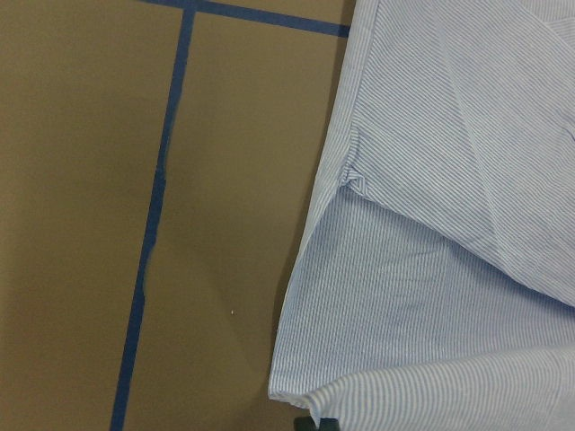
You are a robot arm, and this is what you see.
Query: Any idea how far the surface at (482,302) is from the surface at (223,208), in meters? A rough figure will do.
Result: 0.22 m.
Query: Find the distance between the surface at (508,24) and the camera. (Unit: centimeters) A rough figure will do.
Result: 34 cm.
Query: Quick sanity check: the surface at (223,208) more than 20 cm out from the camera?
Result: Yep.
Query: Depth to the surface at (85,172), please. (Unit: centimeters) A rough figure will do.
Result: 33 cm.
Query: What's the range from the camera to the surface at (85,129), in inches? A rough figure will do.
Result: 13 in.
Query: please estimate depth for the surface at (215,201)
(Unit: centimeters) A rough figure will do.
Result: 33 cm.
